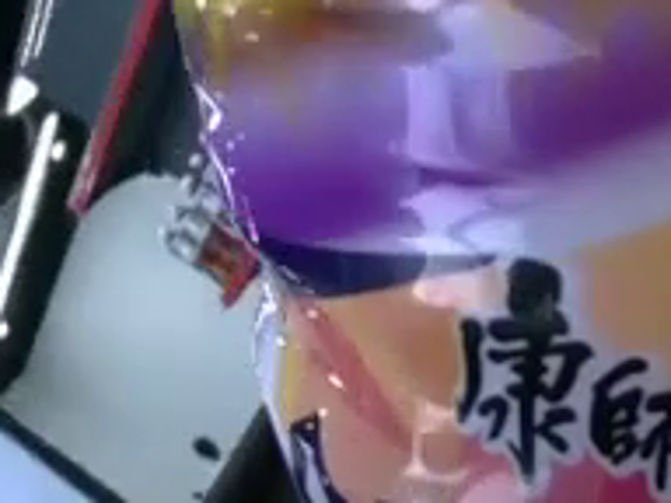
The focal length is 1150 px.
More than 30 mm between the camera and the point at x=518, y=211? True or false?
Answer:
true
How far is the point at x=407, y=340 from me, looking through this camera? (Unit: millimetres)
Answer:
68
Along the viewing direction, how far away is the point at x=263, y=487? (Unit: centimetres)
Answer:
9.9
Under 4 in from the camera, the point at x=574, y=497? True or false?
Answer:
true
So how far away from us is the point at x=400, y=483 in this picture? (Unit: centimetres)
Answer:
7.4
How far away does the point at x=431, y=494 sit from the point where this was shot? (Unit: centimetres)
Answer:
7.3
